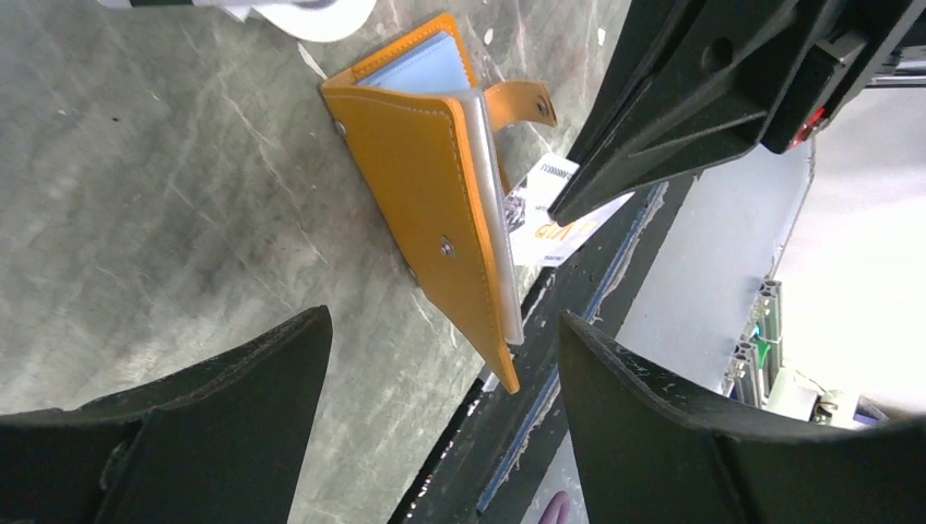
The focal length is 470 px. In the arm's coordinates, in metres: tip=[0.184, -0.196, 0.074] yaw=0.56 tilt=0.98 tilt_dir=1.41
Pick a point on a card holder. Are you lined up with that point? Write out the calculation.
Card holder: at (416, 119)
Where the gripper would land, going straight down: (332, 280)
Offset right in the image: about -0.010 m (as if seen from straight overhead; perspective puts the point's pixel right of the landing spot)
Offset up in the image: about 0.061 m
Image right, in the arm's axes = (cos(yaw), sin(yaw)) = (cos(0.56), sin(0.56)) = (0.847, 0.531)
Image up, in the arm's axes = (-sin(yaw), cos(yaw)) = (-0.531, 0.847)
Move = offset right * image right + offset up * image up = -0.010 * (0.847, 0.531) + 0.061 * (-0.531, 0.847) = (-0.041, 0.046) m
New position = tip + move = (0.184, -0.196) + (-0.041, 0.046) = (0.143, -0.150) m
Distance to move = sqrt((-0.041)^2 + 0.046^2) = 0.062 m
Lined up (within 0.02 m)? 0.062 >= 0.02, so no
